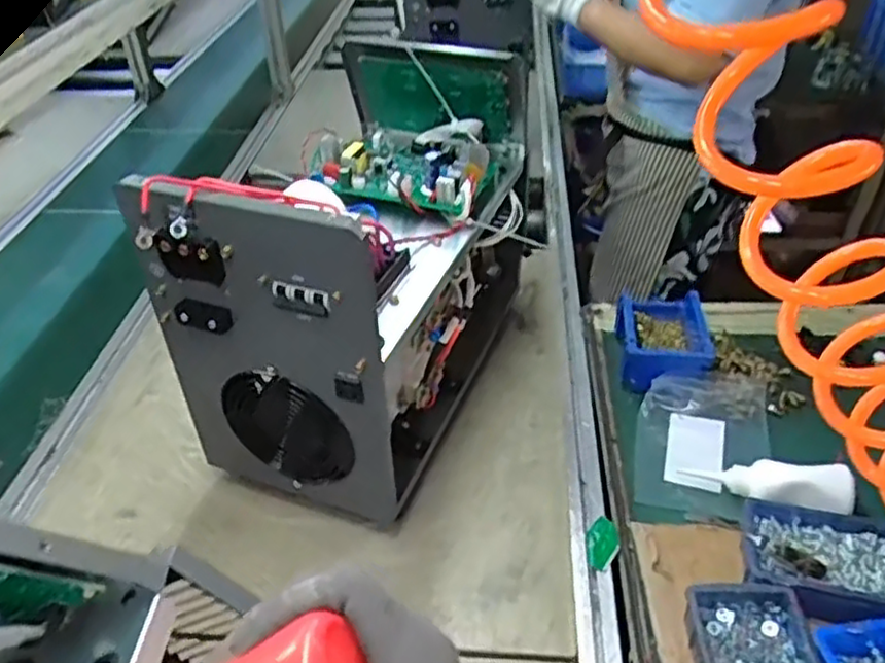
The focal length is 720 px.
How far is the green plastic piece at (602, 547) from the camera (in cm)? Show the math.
Edge pixels: (602, 515), (602, 571)
True size: about 5.8 cm
Apparent size = 571 - 515 = 56 px
Depth = focal length * true size / apparent size = 720 * 5.8 / 56 = 74.6 cm
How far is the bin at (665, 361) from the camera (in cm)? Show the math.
Edge pixels: (644, 301), (644, 392)
True size: about 11.9 cm
Apparent size = 392 - 301 = 91 px
Depth = focal length * true size / apparent size = 720 * 11.9 / 91 = 94.2 cm
